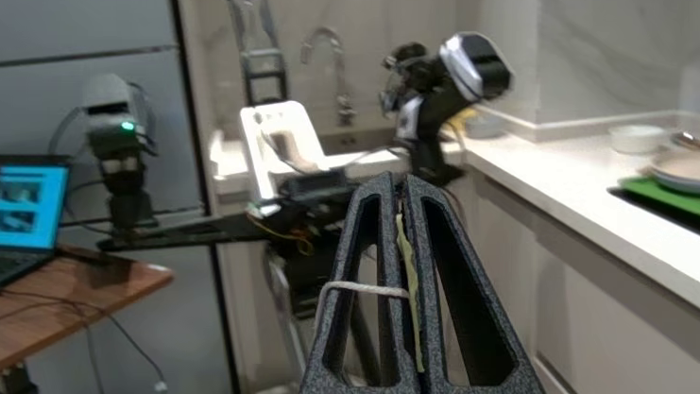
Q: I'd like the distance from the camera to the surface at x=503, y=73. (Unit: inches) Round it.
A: 46 in
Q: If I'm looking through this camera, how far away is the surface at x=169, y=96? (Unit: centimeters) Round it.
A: 150 cm
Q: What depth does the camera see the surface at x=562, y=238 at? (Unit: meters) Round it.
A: 1.22 m
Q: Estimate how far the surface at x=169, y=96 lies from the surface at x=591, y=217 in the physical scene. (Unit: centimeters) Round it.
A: 100 cm
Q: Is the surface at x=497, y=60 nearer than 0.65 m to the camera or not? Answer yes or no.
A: no
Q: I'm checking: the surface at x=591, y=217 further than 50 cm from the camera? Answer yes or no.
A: yes
